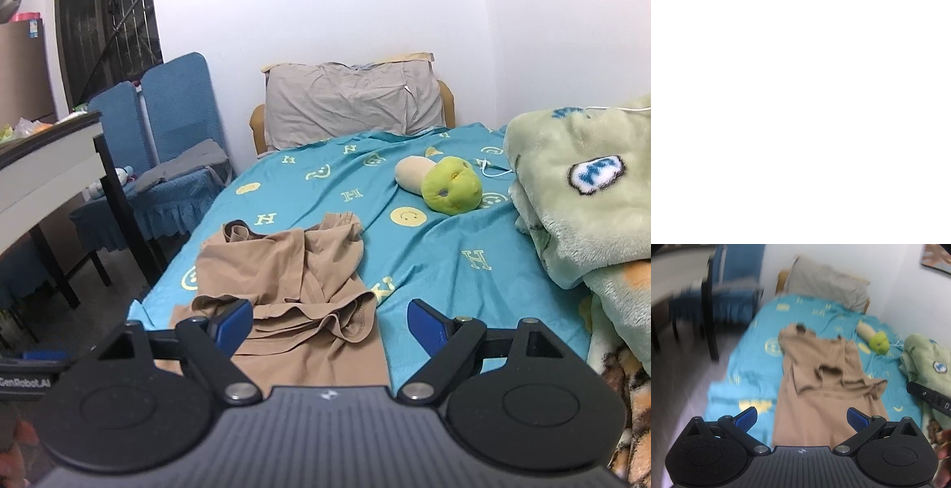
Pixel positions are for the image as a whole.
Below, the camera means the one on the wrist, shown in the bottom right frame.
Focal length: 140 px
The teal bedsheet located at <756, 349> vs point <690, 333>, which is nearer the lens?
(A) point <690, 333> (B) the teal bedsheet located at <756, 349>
(B) the teal bedsheet located at <756, 349>

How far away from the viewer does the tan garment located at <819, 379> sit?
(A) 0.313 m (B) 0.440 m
(A) 0.313 m

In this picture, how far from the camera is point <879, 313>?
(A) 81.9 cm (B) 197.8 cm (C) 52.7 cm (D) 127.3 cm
(D) 127.3 cm

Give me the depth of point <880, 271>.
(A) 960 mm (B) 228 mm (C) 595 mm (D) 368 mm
(A) 960 mm

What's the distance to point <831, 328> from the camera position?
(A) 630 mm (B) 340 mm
(A) 630 mm

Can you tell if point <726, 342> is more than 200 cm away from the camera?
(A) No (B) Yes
(A) No

